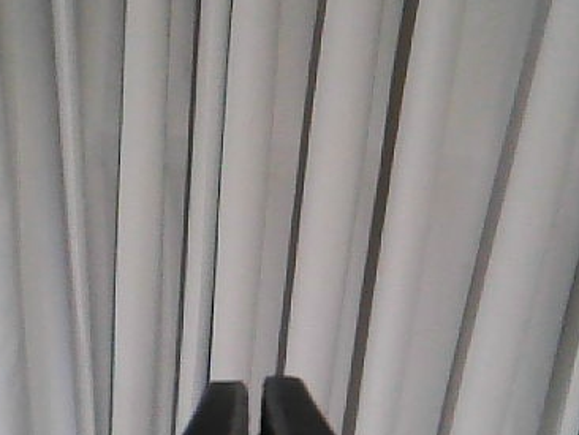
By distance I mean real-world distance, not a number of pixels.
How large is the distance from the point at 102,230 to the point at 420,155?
1.406 feet

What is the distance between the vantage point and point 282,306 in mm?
1103

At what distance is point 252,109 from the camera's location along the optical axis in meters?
0.96

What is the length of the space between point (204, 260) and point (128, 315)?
0.449 ft

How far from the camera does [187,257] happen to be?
1.04 metres

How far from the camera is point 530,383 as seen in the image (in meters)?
1.14

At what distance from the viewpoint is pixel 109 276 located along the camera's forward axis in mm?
1066

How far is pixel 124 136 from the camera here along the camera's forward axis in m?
0.97

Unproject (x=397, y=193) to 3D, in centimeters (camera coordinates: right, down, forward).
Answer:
(13.7, -3.0, 100.1)

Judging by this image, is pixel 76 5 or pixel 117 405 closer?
pixel 76 5

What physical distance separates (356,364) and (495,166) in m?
0.34

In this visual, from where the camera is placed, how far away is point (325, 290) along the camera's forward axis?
1058 mm

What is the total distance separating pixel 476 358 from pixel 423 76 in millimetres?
400

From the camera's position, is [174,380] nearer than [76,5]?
No

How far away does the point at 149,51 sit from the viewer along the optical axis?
94.5 cm

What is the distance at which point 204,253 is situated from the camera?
40.44 inches

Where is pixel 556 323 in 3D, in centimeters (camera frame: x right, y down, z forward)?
(37.3, 14.9, 112.0)

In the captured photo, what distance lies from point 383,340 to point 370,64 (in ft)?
1.22

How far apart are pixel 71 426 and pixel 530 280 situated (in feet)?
2.21

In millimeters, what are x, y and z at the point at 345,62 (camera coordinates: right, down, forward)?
(67, -186, 948)
